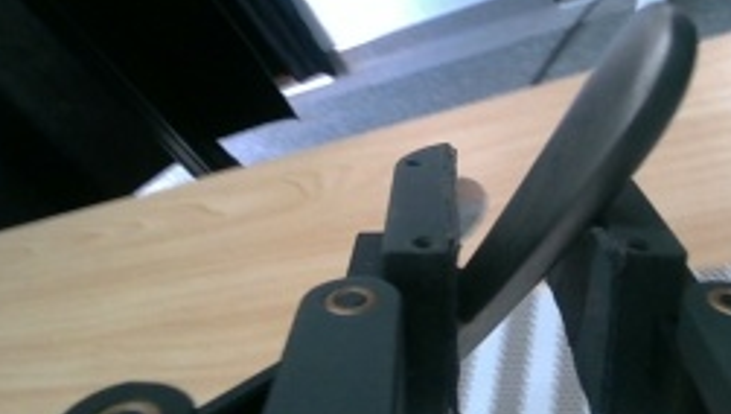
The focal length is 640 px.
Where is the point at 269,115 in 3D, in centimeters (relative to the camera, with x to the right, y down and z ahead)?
(-22.2, -22.1, 154.2)

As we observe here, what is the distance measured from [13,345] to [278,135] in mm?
1547

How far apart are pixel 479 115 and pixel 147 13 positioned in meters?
1.23

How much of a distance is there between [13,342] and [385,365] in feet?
1.56

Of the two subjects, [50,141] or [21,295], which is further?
[50,141]

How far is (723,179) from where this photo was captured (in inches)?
8.97

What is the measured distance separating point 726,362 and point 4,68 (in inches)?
64.63

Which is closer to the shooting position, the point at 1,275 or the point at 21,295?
the point at 21,295

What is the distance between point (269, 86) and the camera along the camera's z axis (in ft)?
4.85

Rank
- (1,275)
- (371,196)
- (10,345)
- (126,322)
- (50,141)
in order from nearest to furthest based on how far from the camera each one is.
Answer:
1. (371,196)
2. (126,322)
3. (10,345)
4. (1,275)
5. (50,141)

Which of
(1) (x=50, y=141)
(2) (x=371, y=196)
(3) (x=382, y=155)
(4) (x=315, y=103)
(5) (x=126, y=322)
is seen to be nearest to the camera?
(2) (x=371, y=196)

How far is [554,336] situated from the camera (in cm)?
22.6

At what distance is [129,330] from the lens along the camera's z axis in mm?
394

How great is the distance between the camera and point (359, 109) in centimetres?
183.9

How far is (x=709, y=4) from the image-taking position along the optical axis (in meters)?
1.27

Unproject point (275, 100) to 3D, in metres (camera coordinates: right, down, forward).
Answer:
(-0.204, -0.250, 1.504)

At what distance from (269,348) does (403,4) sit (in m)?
1.67

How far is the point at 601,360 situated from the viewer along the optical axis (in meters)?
0.08

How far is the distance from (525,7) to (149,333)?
1.55 meters

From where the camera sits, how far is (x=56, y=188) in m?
1.52

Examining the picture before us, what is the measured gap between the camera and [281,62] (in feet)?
6.44

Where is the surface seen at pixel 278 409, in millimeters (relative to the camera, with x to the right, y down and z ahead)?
(-7, 18, 58)

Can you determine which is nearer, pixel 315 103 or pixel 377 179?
pixel 377 179
